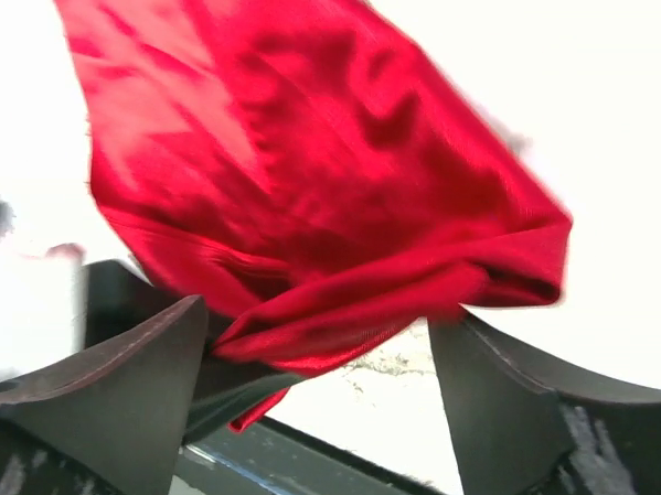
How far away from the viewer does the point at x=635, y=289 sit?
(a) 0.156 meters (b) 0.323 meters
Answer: a
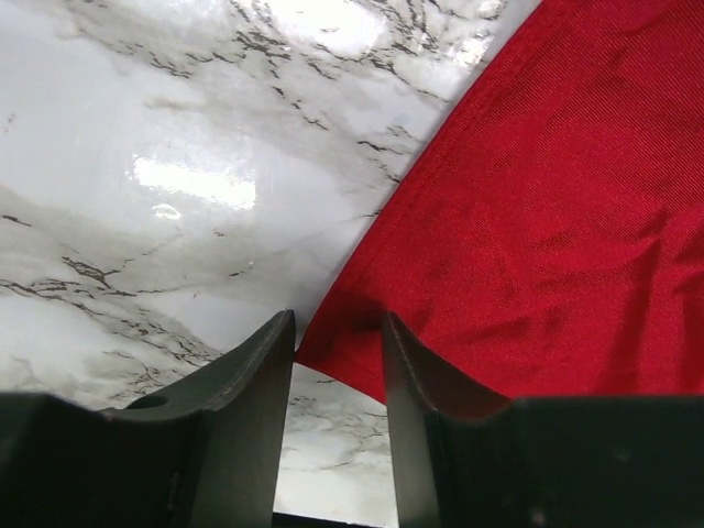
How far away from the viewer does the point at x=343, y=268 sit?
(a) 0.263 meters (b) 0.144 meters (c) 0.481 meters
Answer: b
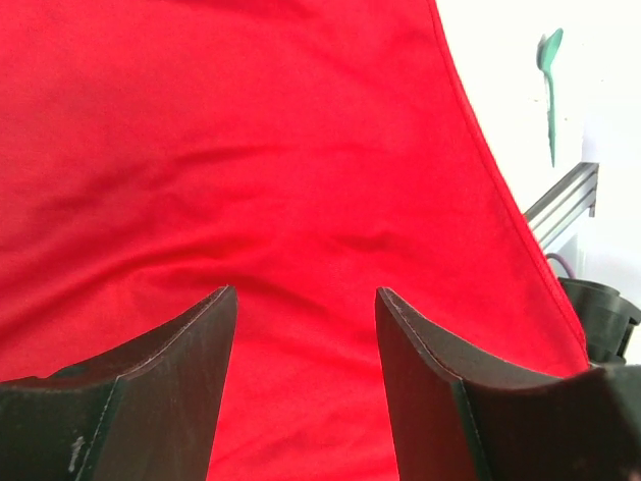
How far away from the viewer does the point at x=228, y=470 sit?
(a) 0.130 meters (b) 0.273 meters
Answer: b
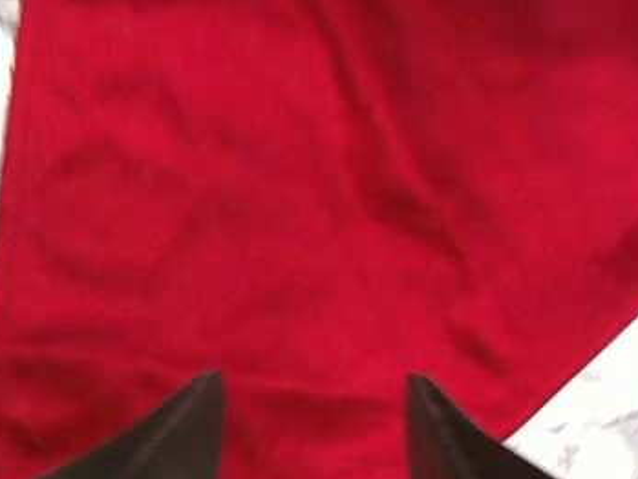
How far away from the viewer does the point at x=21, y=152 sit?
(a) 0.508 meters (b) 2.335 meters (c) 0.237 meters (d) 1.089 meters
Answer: c
